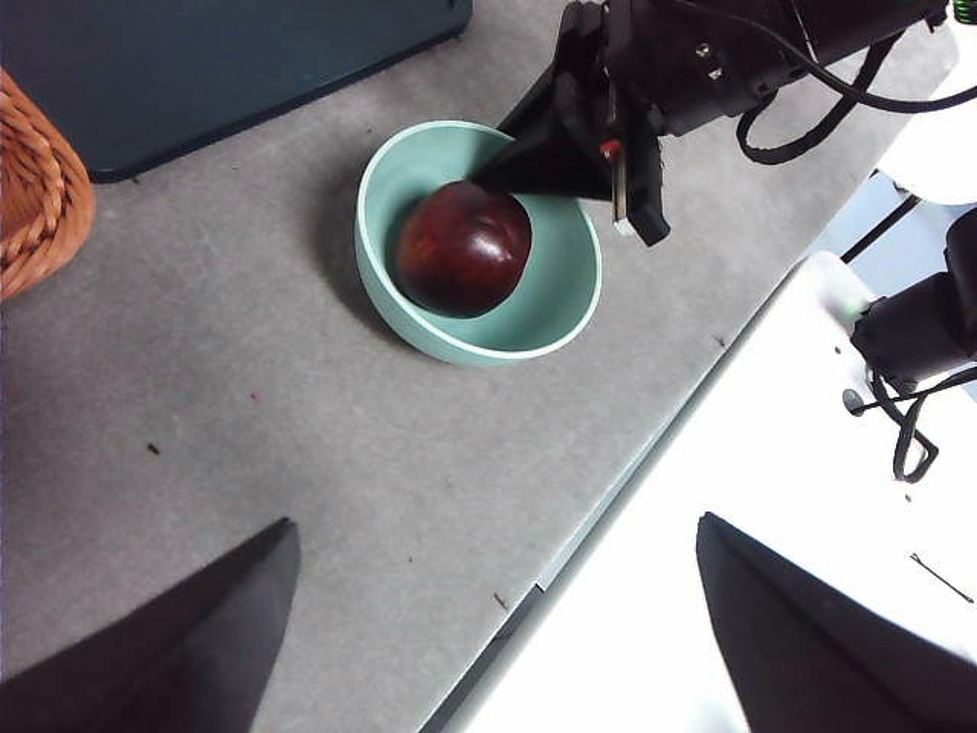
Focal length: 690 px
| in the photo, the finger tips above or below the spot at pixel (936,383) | below |
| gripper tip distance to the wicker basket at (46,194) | 20.3 cm |
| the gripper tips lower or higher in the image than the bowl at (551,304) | lower |
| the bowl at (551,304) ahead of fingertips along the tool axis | 22.4 cm |
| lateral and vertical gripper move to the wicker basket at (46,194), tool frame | 15.0 cm to the left, then 4.4 cm up |
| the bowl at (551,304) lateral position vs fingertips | 2.4 cm to the right |
